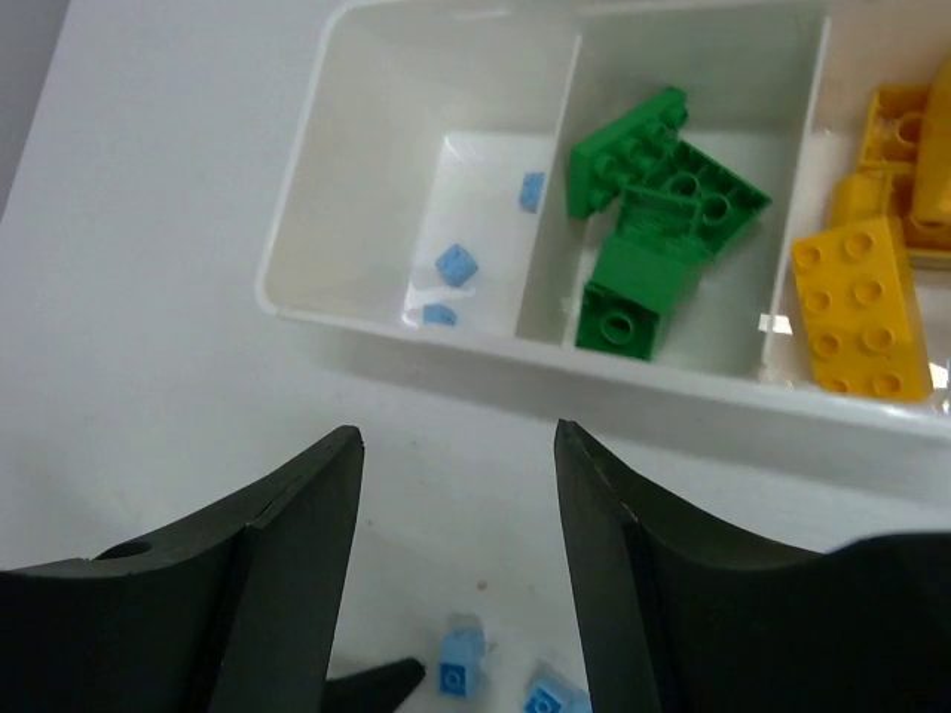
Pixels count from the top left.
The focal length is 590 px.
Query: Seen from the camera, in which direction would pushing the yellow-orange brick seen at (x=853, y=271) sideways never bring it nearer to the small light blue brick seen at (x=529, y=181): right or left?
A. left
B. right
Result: B
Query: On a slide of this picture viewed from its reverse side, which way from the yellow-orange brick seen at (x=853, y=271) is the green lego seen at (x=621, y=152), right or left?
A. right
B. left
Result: A
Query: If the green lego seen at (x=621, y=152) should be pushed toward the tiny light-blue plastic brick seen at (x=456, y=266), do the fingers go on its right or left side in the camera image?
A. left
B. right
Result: B
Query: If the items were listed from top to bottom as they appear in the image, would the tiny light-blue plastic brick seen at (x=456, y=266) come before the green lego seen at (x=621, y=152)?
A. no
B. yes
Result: A
